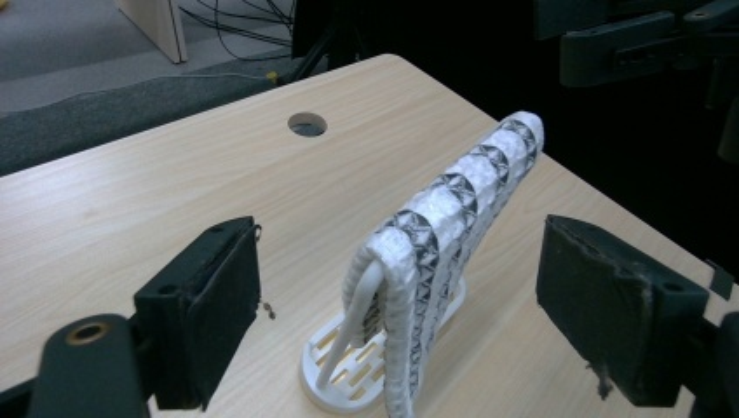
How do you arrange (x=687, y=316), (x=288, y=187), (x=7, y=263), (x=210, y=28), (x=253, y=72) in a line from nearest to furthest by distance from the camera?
(x=687, y=316)
(x=7, y=263)
(x=288, y=187)
(x=253, y=72)
(x=210, y=28)

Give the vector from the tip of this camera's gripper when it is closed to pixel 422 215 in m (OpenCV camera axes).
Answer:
(0.011, -0.005, 0.034)

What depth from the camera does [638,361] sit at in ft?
0.215

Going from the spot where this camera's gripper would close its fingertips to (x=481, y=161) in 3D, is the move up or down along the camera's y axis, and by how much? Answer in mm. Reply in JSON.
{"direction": "up", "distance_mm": 30}

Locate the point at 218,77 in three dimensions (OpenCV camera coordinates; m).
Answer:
(-0.607, -0.531, 1.516)

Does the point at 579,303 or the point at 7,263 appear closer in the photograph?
the point at 579,303

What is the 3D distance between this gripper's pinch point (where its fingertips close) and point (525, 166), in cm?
12.0

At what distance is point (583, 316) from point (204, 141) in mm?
426

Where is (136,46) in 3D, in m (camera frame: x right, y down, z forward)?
(-0.963, -0.675, 1.551)

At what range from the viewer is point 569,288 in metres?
0.084

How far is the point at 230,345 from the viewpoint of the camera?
78mm

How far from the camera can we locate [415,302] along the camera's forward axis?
0.493 feet

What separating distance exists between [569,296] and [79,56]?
1.876 meters

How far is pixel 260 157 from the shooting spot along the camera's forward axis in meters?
0.425

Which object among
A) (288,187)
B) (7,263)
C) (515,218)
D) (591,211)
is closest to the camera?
(7,263)

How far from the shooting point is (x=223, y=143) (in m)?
0.427

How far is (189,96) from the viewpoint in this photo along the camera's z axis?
1414 mm

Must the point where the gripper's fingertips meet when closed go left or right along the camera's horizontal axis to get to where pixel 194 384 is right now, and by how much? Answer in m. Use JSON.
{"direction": "left", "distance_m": 0.039}

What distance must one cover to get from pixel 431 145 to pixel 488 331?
0.251m

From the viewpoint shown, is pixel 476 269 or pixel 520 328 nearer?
pixel 520 328

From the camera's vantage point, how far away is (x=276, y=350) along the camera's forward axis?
11.55 inches

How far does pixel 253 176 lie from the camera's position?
40.4 centimetres

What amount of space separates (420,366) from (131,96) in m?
1.531

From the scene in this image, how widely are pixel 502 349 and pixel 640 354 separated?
0.968ft

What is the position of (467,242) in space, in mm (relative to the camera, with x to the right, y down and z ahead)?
(49, 17, 188)

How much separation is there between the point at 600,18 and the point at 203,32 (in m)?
1.864
